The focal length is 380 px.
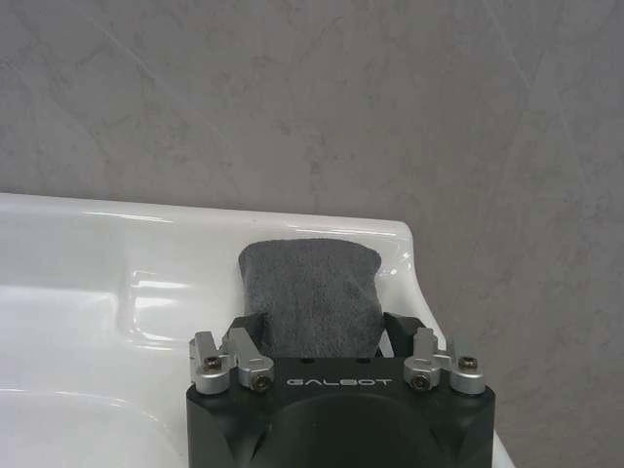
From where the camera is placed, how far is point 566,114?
0.298 meters

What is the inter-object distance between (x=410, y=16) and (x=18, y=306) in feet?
1.139

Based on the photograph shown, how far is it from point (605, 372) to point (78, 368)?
0.548 meters

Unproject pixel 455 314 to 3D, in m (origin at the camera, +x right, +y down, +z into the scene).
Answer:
(0.152, 0.080, 0.386)

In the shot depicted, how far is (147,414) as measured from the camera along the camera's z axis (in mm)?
218

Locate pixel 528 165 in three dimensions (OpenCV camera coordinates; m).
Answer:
(0.186, -0.060, 0.316)

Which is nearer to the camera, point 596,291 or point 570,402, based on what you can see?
point 596,291

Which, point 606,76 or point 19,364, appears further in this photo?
point 606,76

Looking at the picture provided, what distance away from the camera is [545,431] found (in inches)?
19.37

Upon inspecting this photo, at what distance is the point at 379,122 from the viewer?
28.7 cm

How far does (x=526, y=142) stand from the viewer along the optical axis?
12.06 inches

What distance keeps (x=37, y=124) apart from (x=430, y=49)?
0.282m

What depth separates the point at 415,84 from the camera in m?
0.276

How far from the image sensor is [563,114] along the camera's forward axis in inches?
11.73

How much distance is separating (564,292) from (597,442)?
0.940 feet

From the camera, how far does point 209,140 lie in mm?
282

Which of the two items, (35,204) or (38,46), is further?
(35,204)

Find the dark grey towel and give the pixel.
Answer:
[309,295]
